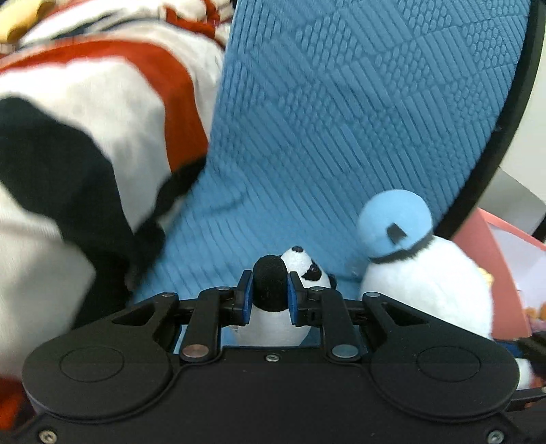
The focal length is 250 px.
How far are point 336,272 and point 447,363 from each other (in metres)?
0.25

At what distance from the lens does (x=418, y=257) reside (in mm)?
159

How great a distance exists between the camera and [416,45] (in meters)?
0.21

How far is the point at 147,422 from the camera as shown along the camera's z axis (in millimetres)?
36

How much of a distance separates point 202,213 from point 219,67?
10.53 inches

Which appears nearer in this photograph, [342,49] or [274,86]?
[342,49]

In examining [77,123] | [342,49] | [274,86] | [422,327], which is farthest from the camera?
[274,86]

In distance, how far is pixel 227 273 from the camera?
269 mm

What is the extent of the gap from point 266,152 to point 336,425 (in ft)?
1.01

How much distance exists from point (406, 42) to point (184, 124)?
0.29 metres

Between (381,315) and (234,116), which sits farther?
(234,116)

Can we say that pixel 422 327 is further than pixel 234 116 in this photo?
No

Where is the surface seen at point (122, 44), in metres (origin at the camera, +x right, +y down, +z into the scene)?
(-0.196, -0.232, 0.233)

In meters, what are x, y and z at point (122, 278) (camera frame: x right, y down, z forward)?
(-0.143, 0.052, 0.212)

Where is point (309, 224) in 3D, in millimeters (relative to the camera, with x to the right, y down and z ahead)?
(46, 1, 337)

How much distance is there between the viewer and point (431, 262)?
0.498ft

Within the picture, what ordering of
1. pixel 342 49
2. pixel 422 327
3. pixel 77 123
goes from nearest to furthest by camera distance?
1. pixel 422 327
2. pixel 77 123
3. pixel 342 49

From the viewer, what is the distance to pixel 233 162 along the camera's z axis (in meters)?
0.33

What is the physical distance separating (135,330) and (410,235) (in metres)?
0.17

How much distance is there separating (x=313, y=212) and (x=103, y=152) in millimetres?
260

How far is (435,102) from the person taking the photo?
241 mm

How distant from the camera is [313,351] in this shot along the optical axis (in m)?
0.07

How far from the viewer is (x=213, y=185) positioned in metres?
0.33
